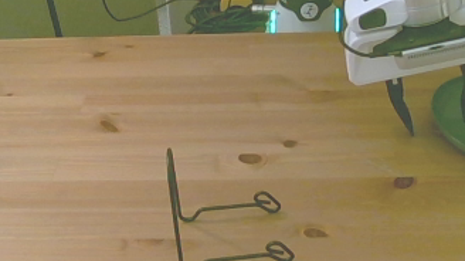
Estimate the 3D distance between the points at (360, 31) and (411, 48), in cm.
7.1
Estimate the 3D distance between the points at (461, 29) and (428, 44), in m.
0.039
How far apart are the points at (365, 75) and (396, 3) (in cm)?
10.8
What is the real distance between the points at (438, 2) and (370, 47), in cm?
9.7
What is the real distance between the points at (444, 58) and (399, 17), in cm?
9.1
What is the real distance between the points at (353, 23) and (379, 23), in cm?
2.8
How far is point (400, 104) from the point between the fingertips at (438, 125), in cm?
6.9
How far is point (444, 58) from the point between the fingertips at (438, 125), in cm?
11.2
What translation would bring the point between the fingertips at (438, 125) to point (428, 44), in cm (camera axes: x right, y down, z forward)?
-4.1, -10.2, -7.7
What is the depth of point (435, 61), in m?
0.665
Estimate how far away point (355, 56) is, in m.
0.668
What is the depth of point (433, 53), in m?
0.660
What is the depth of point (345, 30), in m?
0.683
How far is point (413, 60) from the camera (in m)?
0.667
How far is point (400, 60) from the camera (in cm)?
66.9
